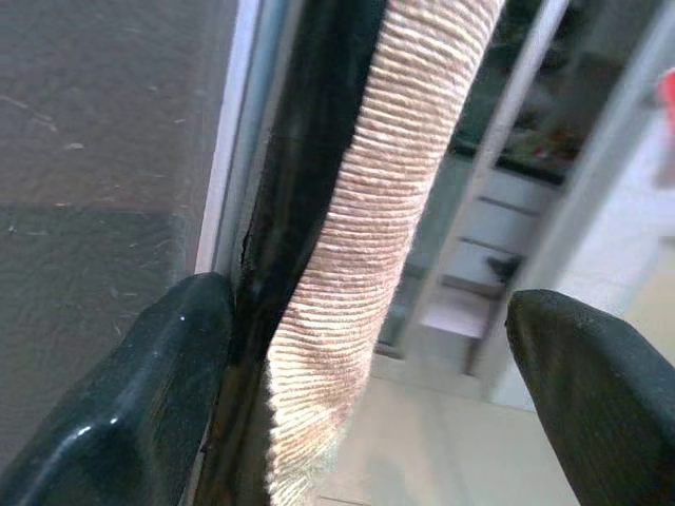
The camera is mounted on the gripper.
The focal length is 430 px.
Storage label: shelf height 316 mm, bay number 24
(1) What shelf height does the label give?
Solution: The label gives a shelf height of 316 mm.
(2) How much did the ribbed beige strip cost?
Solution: Can't tell from the photo
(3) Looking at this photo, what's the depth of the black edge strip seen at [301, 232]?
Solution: Approximately 9.0 centimetres.
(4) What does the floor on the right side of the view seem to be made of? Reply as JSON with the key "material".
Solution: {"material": "tile"}
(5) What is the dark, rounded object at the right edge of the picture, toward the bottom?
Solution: A gripper finger
